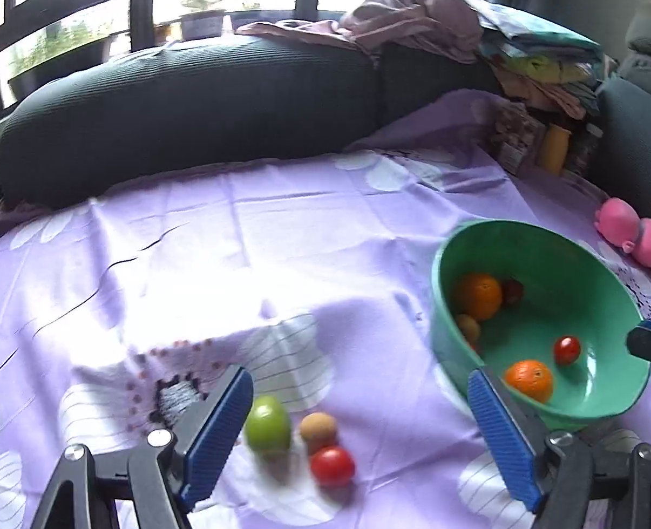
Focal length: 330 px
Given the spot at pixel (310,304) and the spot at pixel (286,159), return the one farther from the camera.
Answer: spot at pixel (286,159)
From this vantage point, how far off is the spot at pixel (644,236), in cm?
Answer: 36.7
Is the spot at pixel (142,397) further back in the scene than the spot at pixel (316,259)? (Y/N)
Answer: N
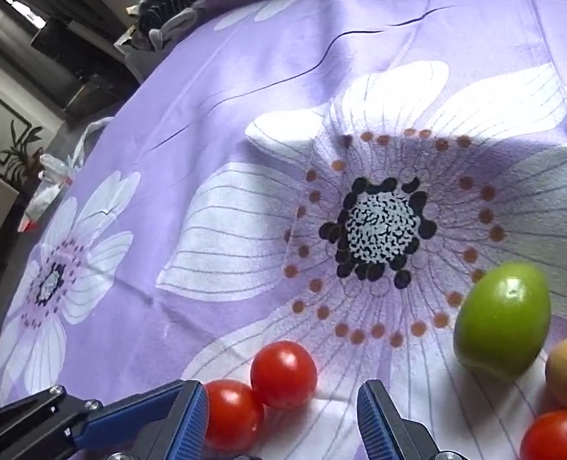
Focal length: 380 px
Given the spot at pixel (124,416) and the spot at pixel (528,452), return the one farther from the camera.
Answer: spot at pixel (124,416)
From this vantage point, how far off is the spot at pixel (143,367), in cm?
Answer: 16.3
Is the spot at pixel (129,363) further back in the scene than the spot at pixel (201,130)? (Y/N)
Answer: N
